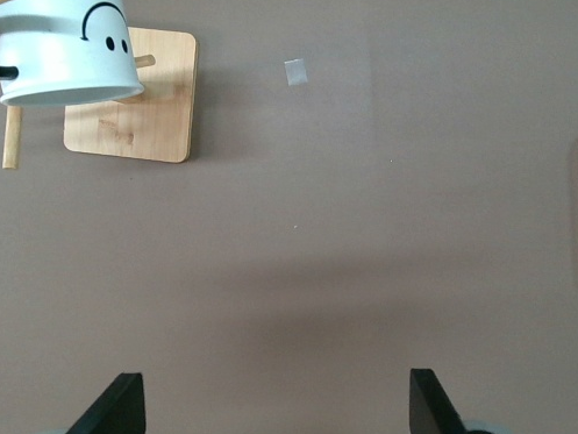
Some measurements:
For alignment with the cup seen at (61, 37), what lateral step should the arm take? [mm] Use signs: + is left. 149
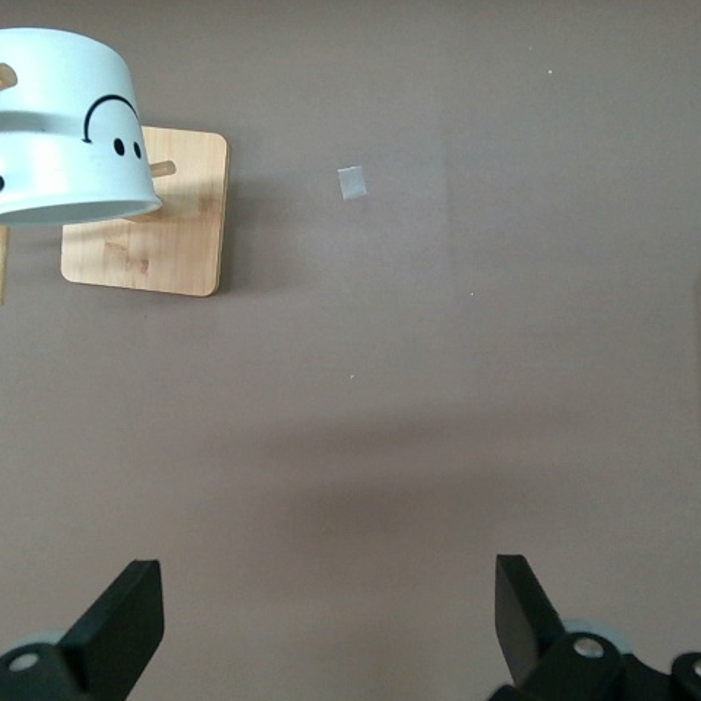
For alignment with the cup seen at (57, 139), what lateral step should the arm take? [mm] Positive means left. 149
